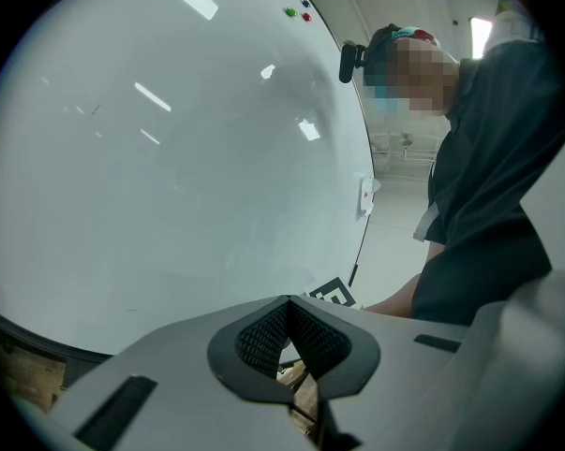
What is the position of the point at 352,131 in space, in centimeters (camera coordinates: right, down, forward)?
(24.2, -32.8, 40.5)

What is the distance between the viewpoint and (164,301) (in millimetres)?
113

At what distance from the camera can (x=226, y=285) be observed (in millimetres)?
170

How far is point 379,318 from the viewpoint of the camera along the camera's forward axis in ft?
0.201

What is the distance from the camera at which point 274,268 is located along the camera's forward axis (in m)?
0.233

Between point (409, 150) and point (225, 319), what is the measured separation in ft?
8.698

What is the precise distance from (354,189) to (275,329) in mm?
534

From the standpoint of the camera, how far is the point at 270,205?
20.3cm

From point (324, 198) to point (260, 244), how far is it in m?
0.201

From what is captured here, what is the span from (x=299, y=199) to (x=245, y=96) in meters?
0.179

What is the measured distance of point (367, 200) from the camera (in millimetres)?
665

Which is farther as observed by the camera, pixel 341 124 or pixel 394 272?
pixel 394 272

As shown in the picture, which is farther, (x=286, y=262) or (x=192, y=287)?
(x=286, y=262)

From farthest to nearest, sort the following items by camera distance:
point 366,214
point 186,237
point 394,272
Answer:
point 394,272
point 366,214
point 186,237

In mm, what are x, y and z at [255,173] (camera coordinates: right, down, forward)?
(-35, -67, 174)

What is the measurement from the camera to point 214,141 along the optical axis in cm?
12.7

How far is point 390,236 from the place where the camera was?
1848mm

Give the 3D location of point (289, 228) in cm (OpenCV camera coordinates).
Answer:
(1.1, 0.6, 24.4)

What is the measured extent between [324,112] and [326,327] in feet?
1.247

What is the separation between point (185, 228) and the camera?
125 millimetres

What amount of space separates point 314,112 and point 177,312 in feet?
1.282

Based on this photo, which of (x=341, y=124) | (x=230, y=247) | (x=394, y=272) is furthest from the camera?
(x=394, y=272)

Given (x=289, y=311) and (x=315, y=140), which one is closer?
(x=289, y=311)
